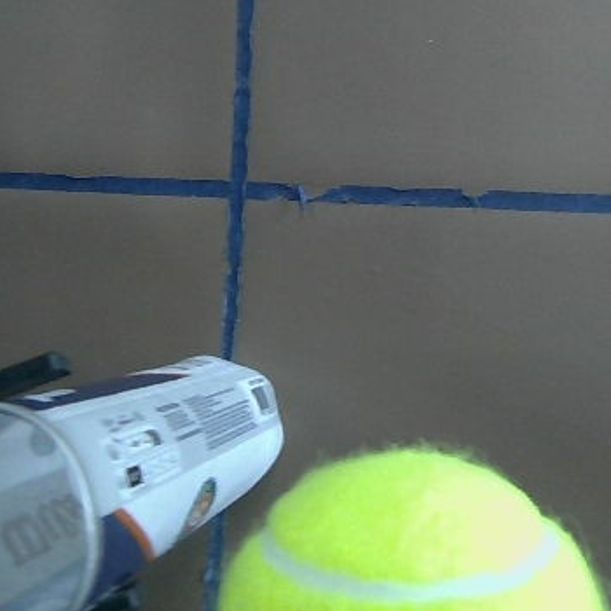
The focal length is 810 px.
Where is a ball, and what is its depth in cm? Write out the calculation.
Position in the image: (398, 543)
Edges: (245, 543), (575, 543)
Span in the image = 575 - 245 = 330 px
True span: about 6.2 cm
Distance from the camera = focal length * true span / span in the image = 810 * 6.2 / 330 = 15.2 cm
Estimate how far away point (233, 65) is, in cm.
46.1
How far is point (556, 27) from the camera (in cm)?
42.6
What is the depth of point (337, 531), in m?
0.14
